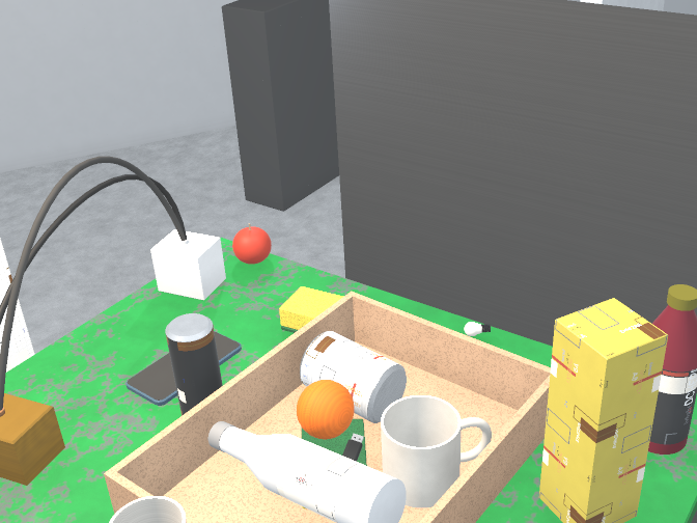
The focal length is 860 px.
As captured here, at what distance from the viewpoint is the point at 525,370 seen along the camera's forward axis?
3.204 ft

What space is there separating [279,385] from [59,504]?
0.905ft

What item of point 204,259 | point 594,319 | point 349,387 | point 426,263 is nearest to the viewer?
point 594,319

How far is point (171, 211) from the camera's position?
1.223 meters

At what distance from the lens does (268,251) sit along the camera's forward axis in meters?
1.323

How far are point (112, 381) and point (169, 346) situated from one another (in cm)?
18.3

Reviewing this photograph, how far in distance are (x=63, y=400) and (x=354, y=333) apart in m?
0.376

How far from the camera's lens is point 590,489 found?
2.640 ft

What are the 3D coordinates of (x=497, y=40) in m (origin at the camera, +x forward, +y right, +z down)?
(1.356, 0.237, -0.350)

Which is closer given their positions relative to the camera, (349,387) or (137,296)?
(349,387)

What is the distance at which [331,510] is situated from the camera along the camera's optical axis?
80.6 centimetres

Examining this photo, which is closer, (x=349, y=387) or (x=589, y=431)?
(x=589, y=431)

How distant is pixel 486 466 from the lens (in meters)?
0.853

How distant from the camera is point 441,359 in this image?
1056 mm

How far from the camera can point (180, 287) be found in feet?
4.134

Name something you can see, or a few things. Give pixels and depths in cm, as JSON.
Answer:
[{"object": "box", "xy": [600, 412], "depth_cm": 75.6}, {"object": "mug", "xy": [424, 431], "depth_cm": 94.0}, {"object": "can", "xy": [193, 359], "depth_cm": 96.2}, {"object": "bulb", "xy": [476, 328], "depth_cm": 113.7}]

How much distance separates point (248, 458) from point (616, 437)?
0.366 meters

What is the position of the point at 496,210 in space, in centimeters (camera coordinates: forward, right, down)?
(150.5, 26.1, -9.1)
